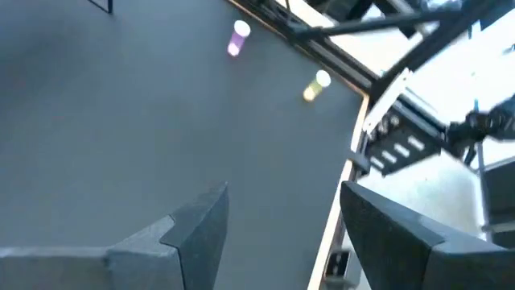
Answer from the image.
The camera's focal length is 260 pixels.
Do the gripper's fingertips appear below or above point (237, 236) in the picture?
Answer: above
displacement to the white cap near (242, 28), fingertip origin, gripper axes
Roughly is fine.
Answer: 4 cm left, then 10 cm up, then 42 cm forward
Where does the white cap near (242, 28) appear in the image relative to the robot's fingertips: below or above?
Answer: above
